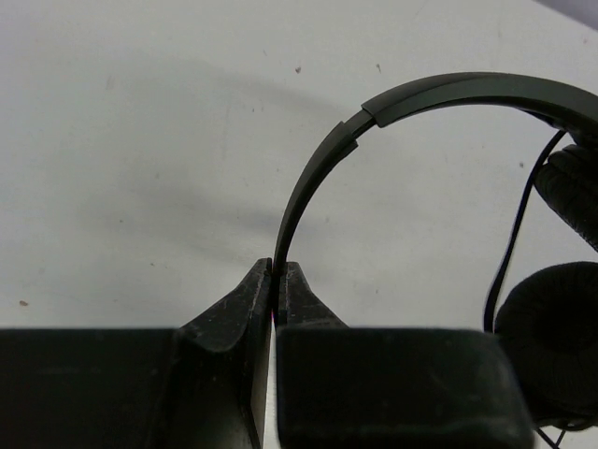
Find the depth of point x=343, y=172. The camera is separated from point x=343, y=172 by 38.2 centimeters.
What is the true 3D distance from point x=339, y=106 to point x=165, y=67? Measured in 3D, the distance from point x=339, y=106 to point x=165, y=67 is 17.8 centimeters.
Is point x=383, y=121 less than 30 centimeters away from where the picture was taken? yes
Which is at a greater distance from the camera, point x=339, y=106 or point x=147, y=245? Ranking point x=339, y=106 and point x=147, y=245 by depth, the farther comes out as point x=339, y=106.
Nearer to camera: point x=548, y=180, or point x=165, y=67? Of the two, point x=548, y=180 and point x=165, y=67, the one nearest the camera is point x=548, y=180.
how far away is point x=360, y=284 from the camera in this shot Relative to the camera, point x=360, y=284 sits at a depth of 37.3 centimeters.
I need the actual distance from point x=548, y=180 to point x=343, y=172, not the on-screen one. The 3D distance between point x=548, y=180 and point x=343, y=172 comes to 25.5 centimeters.
